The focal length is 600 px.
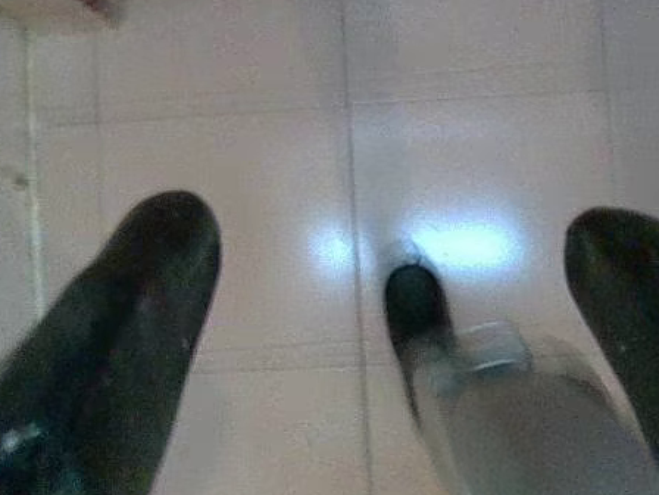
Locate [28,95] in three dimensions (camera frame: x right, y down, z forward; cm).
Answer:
(-33.3, -17.0, 66.2)

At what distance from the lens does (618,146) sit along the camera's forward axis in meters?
0.637

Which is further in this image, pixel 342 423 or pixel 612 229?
pixel 342 423

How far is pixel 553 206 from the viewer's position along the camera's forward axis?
644 mm

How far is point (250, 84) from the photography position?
2.153 feet

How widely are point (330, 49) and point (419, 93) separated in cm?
11.2

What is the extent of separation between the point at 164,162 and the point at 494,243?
14.84 inches

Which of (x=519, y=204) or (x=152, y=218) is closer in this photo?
(x=152, y=218)

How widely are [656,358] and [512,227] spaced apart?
0.592 metres

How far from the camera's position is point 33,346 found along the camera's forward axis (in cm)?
6.4

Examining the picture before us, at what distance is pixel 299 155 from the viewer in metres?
0.658

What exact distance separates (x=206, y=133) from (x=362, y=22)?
213 mm

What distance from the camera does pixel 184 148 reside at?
0.661 meters

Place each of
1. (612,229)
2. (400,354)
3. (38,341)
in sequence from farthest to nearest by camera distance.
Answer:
(400,354) > (612,229) > (38,341)

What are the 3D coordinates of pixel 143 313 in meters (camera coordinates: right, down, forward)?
(-0.022, 0.008, 0.073)

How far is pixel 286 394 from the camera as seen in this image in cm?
66.7

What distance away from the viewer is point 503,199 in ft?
2.124

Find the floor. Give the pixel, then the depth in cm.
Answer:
(472, 121), 64.7 cm
